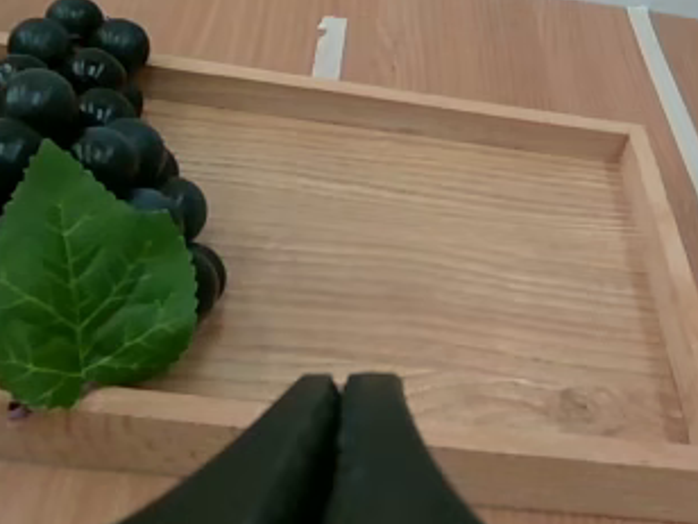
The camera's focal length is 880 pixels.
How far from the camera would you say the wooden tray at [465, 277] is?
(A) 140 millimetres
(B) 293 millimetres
(B)

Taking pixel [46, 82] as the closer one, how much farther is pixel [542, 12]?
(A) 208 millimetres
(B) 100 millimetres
(A)

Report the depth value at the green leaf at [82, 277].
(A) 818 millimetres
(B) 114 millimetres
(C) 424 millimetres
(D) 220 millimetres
(D)

